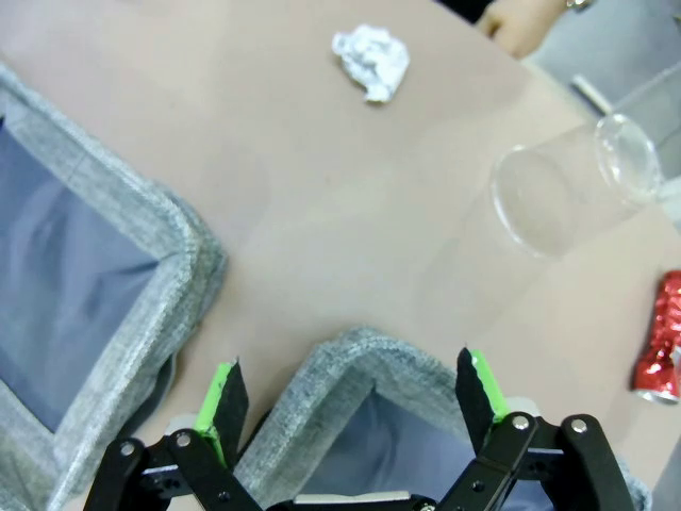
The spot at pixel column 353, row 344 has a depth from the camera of 7.2 in.
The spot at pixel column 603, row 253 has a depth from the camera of 11.3 in.
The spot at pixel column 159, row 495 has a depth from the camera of 3.3 in.
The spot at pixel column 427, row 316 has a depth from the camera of 10.2 in.
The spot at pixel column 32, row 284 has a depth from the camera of 8.5 in.
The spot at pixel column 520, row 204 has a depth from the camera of 11.0 in.
